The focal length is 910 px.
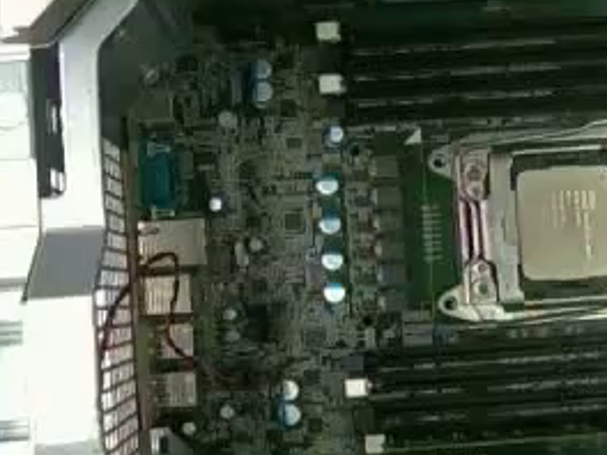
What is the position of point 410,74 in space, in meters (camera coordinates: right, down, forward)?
(0.042, -0.060, 0.359)

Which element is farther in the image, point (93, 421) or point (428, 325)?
point (428, 325)

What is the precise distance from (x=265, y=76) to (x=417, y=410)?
0.467 ft

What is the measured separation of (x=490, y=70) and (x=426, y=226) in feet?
0.220

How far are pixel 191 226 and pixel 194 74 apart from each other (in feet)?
0.226

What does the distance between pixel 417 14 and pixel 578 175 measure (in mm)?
89

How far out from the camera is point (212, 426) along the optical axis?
35.1 cm

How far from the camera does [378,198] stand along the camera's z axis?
1.151ft

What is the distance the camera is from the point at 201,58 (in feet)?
1.191

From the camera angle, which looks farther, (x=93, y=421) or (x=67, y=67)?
(x=67, y=67)

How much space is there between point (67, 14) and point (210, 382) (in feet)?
0.556

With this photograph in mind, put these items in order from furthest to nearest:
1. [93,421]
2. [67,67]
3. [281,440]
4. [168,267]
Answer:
[281,440], [168,267], [67,67], [93,421]

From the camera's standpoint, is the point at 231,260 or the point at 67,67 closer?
the point at 67,67

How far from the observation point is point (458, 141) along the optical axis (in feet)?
1.171

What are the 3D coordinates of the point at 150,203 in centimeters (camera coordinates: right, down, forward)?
(-5.8, -0.9, 34.9)

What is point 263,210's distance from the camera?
1.172 ft

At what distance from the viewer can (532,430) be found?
34.9 centimetres

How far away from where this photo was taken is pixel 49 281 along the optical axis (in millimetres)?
209

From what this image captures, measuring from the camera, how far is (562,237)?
0.348 meters

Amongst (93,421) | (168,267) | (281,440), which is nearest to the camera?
(93,421)

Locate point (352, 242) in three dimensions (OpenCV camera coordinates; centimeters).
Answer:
(2.0, 0.6, 35.5)

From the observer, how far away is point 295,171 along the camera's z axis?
1.175ft
